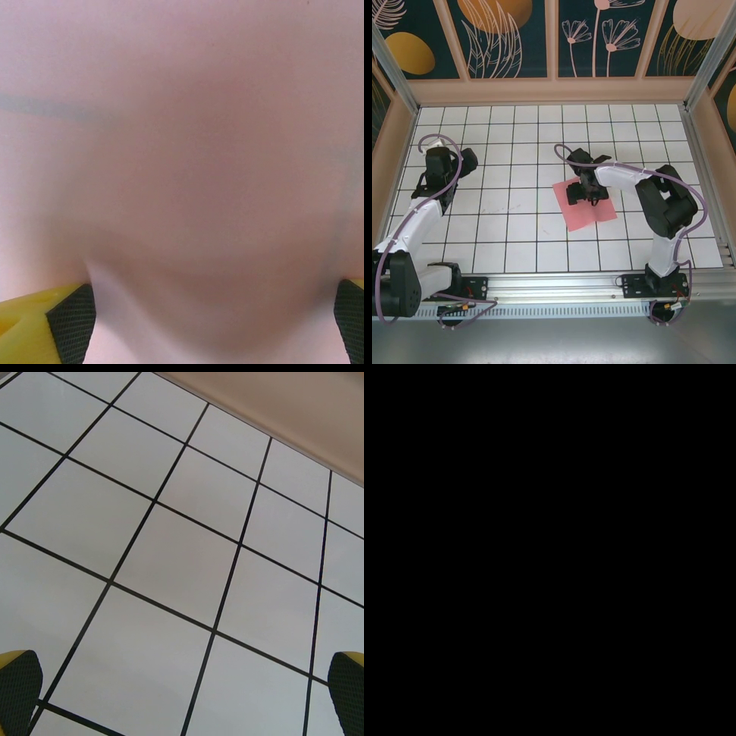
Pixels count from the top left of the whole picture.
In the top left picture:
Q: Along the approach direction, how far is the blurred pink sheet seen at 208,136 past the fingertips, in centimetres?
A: 0.5 cm.
